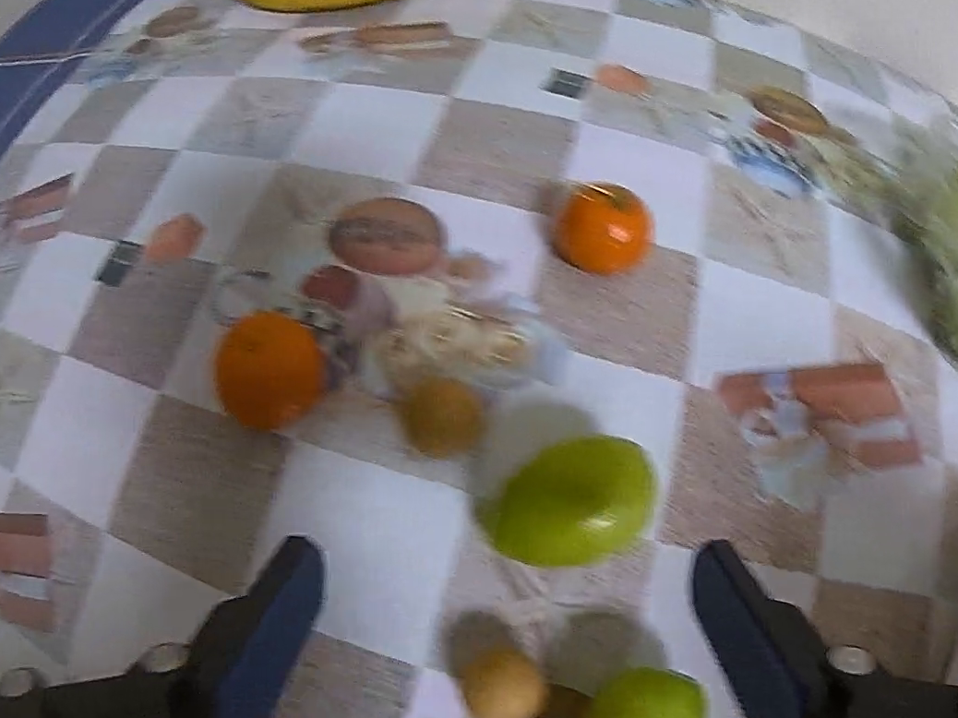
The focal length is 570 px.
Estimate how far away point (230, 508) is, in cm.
18.3
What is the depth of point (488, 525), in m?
0.185
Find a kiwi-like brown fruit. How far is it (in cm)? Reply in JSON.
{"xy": [442, 415], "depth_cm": 17.9}
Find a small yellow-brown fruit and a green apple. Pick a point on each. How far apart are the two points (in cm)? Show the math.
Small yellow-brown fruit: at (504, 688), depth ≈ 14.8 cm
Green apple: at (571, 501), depth ≈ 15.6 cm
Gap in the image plane ≈ 5.8 cm
Depth gap = 15.6 - 14.8 = 0.8 cm
Distance = √(gap in the image plane² + depth gap²) = √(5.8² + 0.8²) = 5.9 cm
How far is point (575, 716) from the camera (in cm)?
16.1
